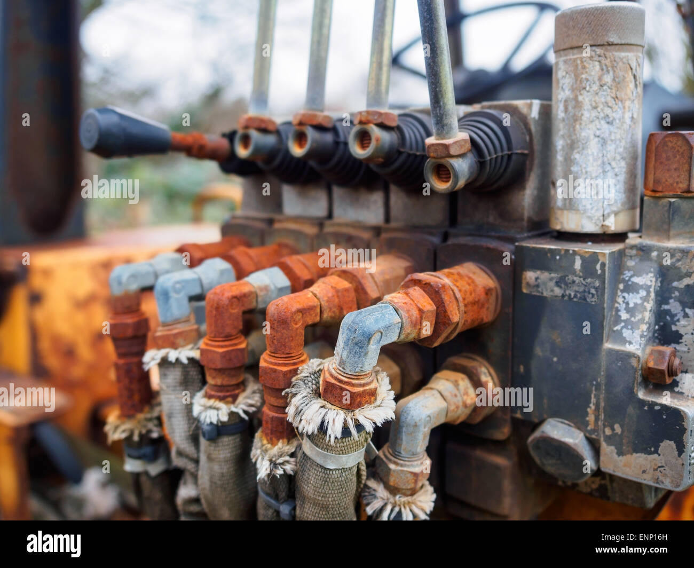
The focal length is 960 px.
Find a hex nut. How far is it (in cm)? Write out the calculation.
Pixel: (441, 304)
Opposite edges: (426, 272), (447, 338)
Apparent span = sqrt((447 - 426)^2 + (338 - 272)^2) = 69 px
Actual span: about 3.6 cm
Distance from the camera = focal length * actual span / apparent span = 960 * 3.6 / 69 = 50.1 cm
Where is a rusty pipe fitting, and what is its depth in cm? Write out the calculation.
Pixel: (315, 313)
Opposite edges: (263, 434), (384, 255)
Apparent span = sqrt((384 - 263)^2 + (434 - 255)^2) = 216 px
Actual span: about 11.4 cm
Distance from the camera = focal length * actual span / apparent span = 960 * 11.4 / 216 = 50.7 cm
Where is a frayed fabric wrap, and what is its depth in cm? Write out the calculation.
Pixel: (332, 440)
Opposite edges: (325, 360), (326, 519)
Apparent span = sqrt((326 - 325)^2 + (519 - 360)^2) = 159 px
Actual span: about 8.0 cm
Distance from the camera = focal length * actual span / apparent span = 960 * 8.0 / 159 = 48.3 cm
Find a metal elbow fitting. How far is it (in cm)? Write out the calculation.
Pixel: (419, 426)
Opposite edges: (386, 486), (459, 372)
Apparent span = sqrt((459 - 386)^2 + (486 - 372)^2) = 135 px
Actual span: about 7.2 cm
Distance from the camera = focal length * actual span / apparent span = 960 * 7.2 / 135 = 51.2 cm
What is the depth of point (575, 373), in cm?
51.4
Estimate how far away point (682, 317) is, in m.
0.499
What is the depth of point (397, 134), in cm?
53.0
